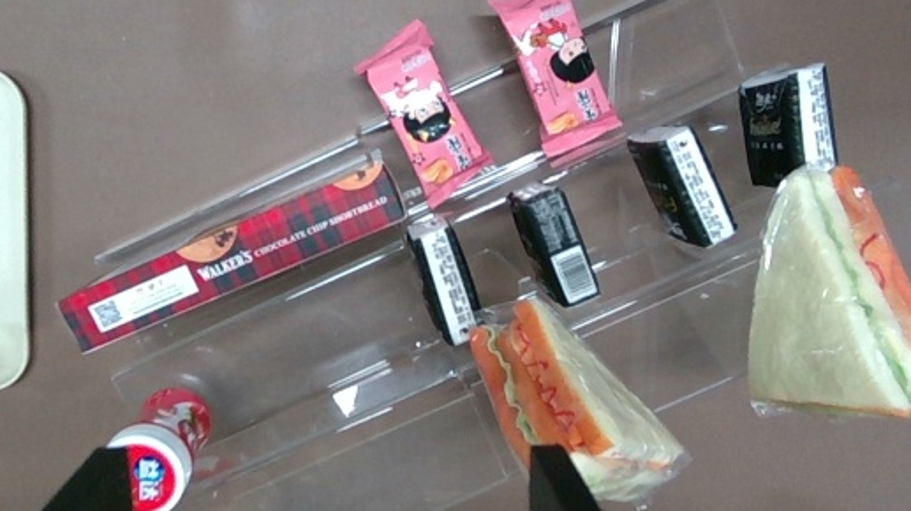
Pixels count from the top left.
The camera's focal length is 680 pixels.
Question: How far ahead of your fingertips is the sandwich seen at column 839, row 340, counting only the way the gripper faces, in inches? No need to be exact.
Answer: ~7 in

Question: What lateral offset do the fingertips have to make up to be aligned with the sandwich seen at column 839, row 340, in inches? No need to be exact.
Answer: right: 9 in

